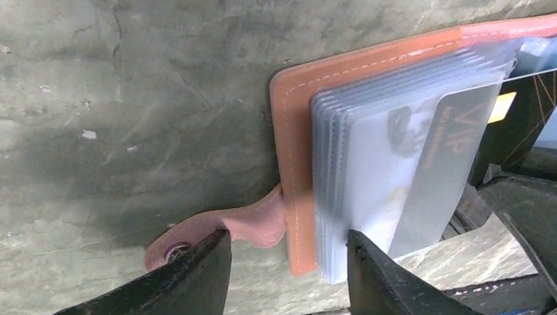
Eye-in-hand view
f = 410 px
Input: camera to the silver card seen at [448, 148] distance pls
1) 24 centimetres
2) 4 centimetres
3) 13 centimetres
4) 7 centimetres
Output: 3
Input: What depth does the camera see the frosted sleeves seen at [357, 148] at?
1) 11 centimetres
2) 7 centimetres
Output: 1
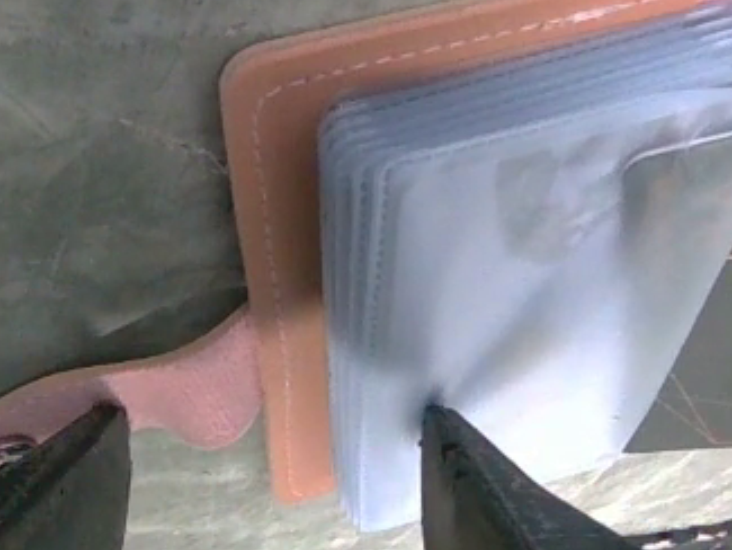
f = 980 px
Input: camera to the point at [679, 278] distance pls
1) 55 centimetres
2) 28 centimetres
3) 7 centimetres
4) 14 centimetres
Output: 4
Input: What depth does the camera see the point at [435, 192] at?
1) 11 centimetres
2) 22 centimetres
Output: 1
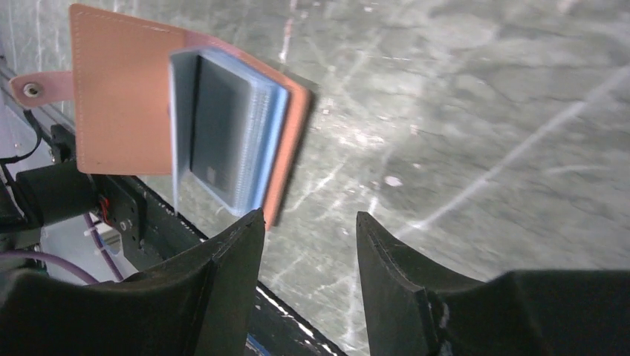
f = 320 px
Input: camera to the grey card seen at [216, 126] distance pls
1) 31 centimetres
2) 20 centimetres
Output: 2
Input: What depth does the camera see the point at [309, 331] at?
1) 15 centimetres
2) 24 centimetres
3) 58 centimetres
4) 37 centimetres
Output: 2
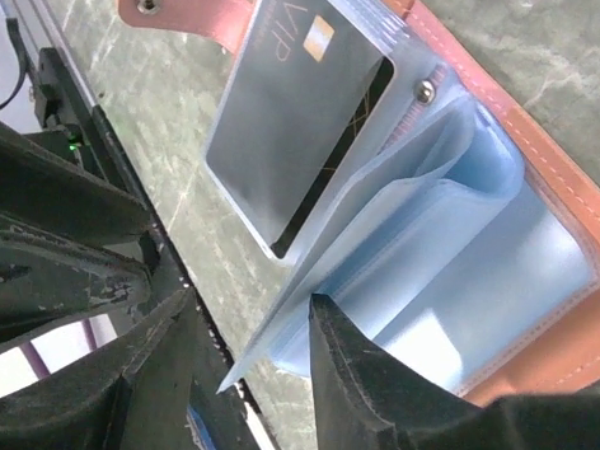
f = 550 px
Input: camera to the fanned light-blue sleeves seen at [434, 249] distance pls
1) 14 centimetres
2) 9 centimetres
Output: 1
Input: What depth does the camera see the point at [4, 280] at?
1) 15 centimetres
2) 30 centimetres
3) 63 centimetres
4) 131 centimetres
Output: 1
